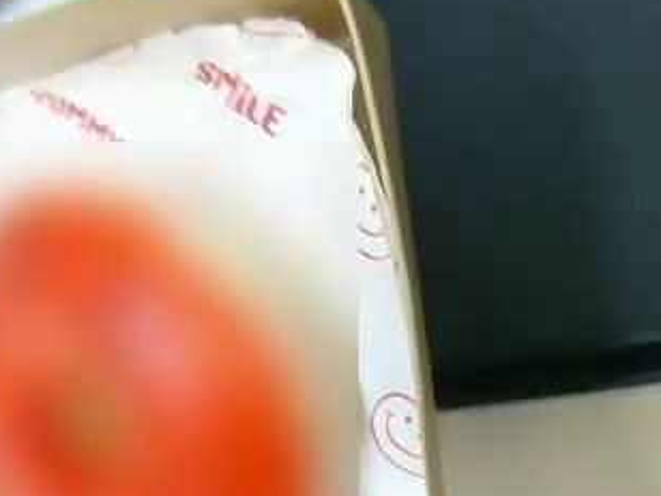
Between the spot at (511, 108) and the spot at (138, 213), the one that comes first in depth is the spot at (138, 213).
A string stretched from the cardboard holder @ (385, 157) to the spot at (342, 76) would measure 0.6 inches.
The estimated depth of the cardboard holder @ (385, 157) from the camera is 4.9 inches.
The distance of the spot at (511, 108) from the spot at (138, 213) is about 7.5 inches.
